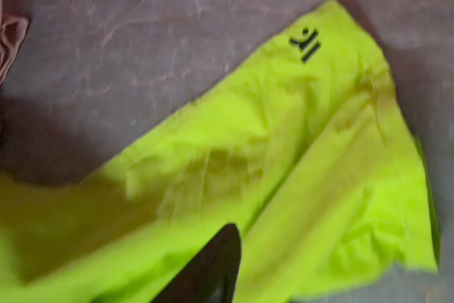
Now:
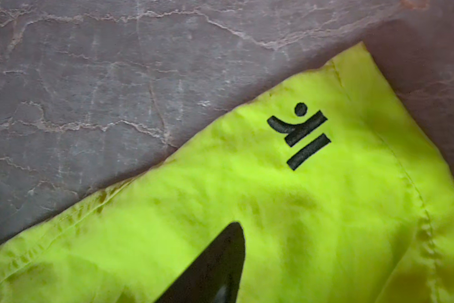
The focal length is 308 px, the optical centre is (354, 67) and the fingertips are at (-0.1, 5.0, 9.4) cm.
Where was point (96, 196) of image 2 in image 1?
[188, 103]
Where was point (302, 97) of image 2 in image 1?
[305, 25]
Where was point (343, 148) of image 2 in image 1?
[328, 46]
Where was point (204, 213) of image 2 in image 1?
[259, 91]
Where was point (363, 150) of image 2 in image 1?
[338, 45]
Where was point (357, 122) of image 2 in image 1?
[334, 32]
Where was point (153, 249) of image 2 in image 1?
[229, 120]
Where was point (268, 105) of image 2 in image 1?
[288, 33]
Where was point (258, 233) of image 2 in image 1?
[290, 95]
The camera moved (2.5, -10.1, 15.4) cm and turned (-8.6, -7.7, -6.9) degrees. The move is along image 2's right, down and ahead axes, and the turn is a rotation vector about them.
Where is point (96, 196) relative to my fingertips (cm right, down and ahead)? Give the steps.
Match in image 1: (188, 103)
Lens distortion: small
Corrected for the turn = (188, 103) rotated by (8.6, 7.7, 6.9) degrees = (238, 39)
Shift in y = 39 - 196 = -157 px
Pixels from centre = 39 - 67 = -28 px
Depth = (focal length * move down - pixels from centre * move ahead) / shift = (308 * (-10.1) - (-28) * 15.4) / (-157) = (-3110.8 - (-431.2)) / (-157) = -2679.6 / (-157) = 17.1 cm
Right of the camera ~ -14.4 cm
Down from the camera ~ 6.7 cm
From the fingertips = (right, down, depth) - fingertips = (-14.4, 6.7, 17.1) - (-0.1, 5.0, 9.4) = (-14.3, 1.7, 7.7) cm
Between the fingers? no
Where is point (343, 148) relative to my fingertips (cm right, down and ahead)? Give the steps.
Match in image 1: (328, 46)
Lens distortion: small
Corrected for the turn = (328, 46) rotated by (8.6, 7.7, 6.9) degrees = (375, -2)
Shift in y = -2 - 148 = -150 px
Pixels from centre = -2 - 67 = -69 px
Depth = (focal length * move down - pixels from centre * move ahead) / shift = (308 * (-10.1) - (-69) * 15.4) / (-150) = (-3110.8 - (-1062.6)) / (-150) = -2048.2 / (-150) = 13.7 cm
Right of the camera ~ -0.5 cm
Down from the camera ~ 3.4 cm
From the fingertips = (right, down, depth) - fingertips = (-0.5, 3.4, 13.7) - (-0.1, 5.0, 9.4) = (-0.4, -1.6, 4.3) cm
Between the fingers? no
